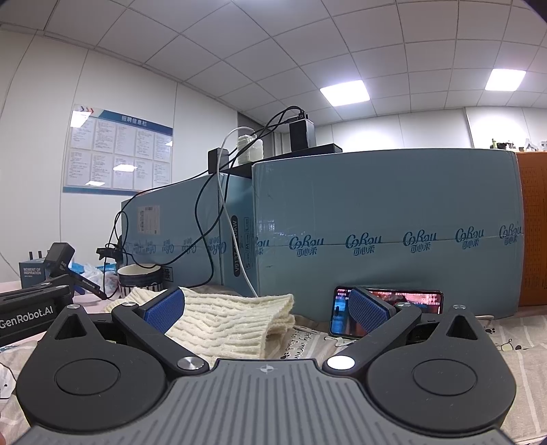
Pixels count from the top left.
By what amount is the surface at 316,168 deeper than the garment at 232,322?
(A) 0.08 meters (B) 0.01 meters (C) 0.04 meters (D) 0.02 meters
A
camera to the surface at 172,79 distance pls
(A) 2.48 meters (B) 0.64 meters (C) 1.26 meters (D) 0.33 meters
A
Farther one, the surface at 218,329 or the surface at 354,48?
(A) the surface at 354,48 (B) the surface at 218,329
A
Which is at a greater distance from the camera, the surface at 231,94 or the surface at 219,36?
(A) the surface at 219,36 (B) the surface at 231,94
B
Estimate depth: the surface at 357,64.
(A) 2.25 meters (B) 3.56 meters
A
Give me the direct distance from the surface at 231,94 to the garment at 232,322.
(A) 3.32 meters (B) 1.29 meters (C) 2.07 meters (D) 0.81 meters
A
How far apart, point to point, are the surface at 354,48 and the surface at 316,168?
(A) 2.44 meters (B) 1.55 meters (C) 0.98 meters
A
